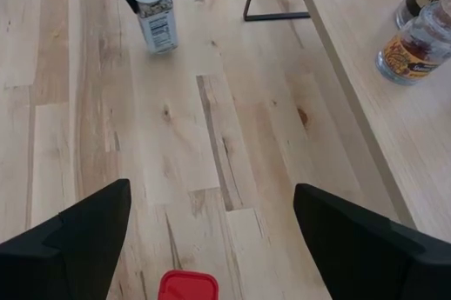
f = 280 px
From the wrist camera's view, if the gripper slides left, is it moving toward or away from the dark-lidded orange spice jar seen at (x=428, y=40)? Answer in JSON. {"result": "away from"}
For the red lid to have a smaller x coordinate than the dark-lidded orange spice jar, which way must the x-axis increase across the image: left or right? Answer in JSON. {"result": "right"}
